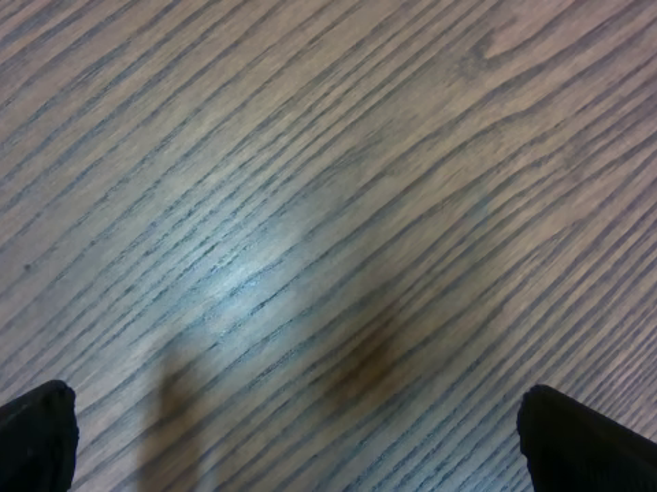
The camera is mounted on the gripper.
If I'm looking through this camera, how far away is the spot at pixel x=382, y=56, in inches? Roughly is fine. approximately 6 in
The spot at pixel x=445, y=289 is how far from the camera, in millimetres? approximately 151 mm
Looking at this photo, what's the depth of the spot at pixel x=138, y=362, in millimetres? approximately 143 mm
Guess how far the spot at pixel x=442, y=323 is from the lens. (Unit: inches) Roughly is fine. approximately 6 in
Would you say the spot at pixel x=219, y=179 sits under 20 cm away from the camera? yes
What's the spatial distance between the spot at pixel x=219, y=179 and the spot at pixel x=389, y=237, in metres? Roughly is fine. approximately 0.06 m
